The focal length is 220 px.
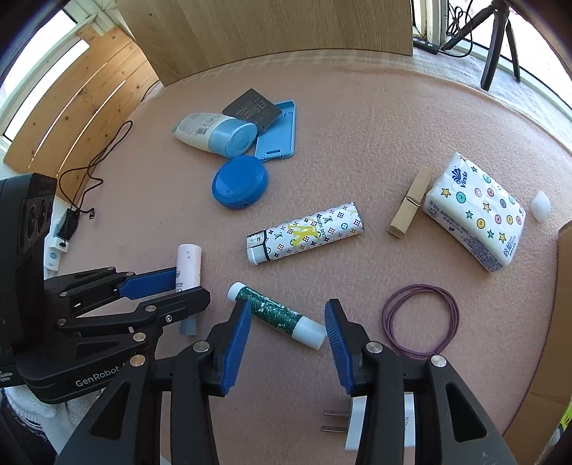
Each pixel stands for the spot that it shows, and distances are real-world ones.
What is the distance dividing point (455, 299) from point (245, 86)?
1.119ft

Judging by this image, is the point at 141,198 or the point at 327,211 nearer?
the point at 327,211

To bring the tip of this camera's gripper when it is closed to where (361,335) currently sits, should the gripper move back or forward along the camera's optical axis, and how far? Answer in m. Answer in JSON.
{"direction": "back", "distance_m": 0.050}

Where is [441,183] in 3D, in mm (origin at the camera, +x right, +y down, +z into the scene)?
(97, -41, 110)

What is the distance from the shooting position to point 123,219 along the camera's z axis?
23.5cm

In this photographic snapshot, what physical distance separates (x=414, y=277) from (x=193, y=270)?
158 mm

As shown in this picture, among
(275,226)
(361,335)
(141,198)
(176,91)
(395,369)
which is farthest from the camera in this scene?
(176,91)

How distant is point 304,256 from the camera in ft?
0.491

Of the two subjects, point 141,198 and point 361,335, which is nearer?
point 361,335

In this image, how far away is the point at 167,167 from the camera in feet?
0.764

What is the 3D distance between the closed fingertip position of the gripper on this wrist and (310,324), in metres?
0.016

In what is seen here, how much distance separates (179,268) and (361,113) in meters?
0.212

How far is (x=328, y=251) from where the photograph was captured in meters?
0.146

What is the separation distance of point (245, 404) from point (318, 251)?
0.404 ft

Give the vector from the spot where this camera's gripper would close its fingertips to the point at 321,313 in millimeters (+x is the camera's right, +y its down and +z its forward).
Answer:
(21, 5, 6)

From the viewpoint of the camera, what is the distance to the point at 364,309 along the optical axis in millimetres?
128

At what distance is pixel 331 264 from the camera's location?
0.143 meters

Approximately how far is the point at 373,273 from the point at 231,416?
14.8 cm

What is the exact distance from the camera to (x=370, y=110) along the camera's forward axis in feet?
0.564

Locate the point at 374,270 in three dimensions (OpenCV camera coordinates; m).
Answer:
(0.056, 0.014, 0.133)

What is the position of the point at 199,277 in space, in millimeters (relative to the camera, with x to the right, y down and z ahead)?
(-69, 23, 163)

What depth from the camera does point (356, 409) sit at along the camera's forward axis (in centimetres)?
9.2

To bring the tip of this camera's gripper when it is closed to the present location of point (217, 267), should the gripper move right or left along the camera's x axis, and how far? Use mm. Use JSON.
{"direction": "left", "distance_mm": 56}

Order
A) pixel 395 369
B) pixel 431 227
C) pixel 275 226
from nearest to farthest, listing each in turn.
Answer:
pixel 395 369
pixel 431 227
pixel 275 226

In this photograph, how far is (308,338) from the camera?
4.75 inches

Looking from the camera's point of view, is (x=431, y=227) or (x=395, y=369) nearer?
(x=395, y=369)

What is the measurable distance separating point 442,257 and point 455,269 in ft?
0.043
